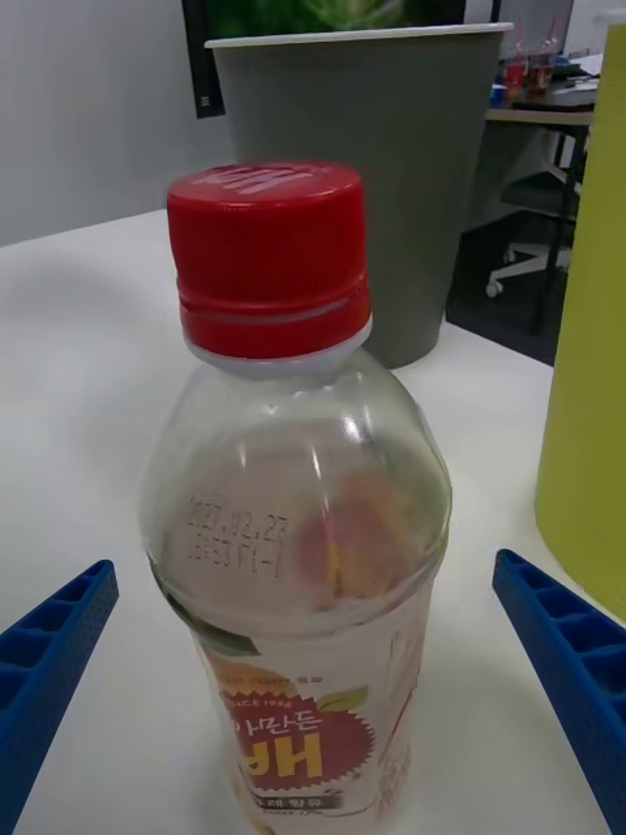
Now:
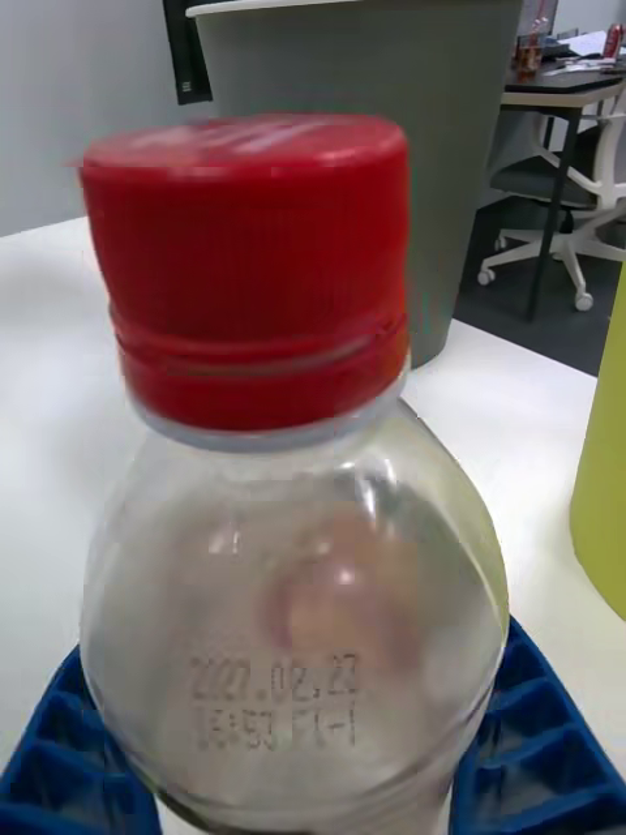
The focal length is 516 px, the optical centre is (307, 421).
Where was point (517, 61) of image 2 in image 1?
[528, 80]
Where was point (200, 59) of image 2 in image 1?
[218, 75]
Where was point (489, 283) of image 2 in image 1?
[497, 295]
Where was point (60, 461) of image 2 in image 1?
[83, 438]
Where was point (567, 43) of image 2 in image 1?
[578, 63]
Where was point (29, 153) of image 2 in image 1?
[53, 161]
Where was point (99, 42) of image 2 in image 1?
[123, 58]
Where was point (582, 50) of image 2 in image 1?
[592, 69]
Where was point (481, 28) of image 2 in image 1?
[460, 64]
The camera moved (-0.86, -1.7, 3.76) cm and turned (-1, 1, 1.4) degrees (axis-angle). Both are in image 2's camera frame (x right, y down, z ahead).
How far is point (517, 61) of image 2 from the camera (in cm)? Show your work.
Match in image 1: (528, 80)
Lens distortion: too large to triangulate
Depth by eye ≈ 191.1 cm
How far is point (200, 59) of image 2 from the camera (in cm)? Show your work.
Match in image 1: (218, 75)
Lens distortion: too large to triangulate
Depth by eye ≈ 126.5 cm
